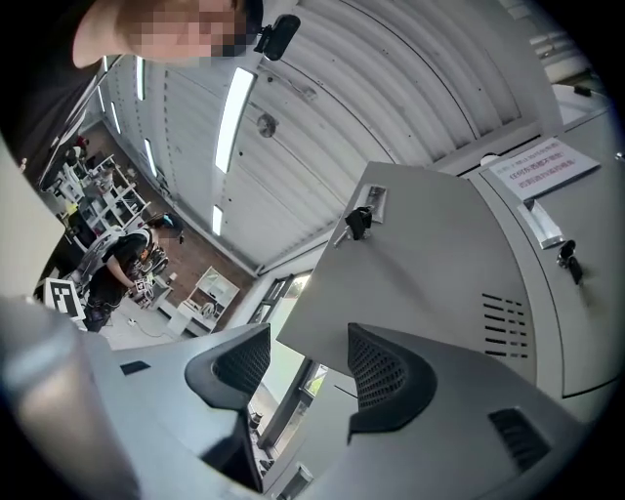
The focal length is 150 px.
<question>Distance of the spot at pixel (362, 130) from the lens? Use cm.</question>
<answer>100</answer>
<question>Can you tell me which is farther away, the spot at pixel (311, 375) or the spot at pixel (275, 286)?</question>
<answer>spot at pixel (275, 286)</answer>
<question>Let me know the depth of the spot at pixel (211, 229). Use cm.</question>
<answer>360</answer>
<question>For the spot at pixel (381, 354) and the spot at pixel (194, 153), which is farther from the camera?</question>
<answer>spot at pixel (194, 153)</answer>
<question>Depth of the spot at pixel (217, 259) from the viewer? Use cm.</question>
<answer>376</answer>
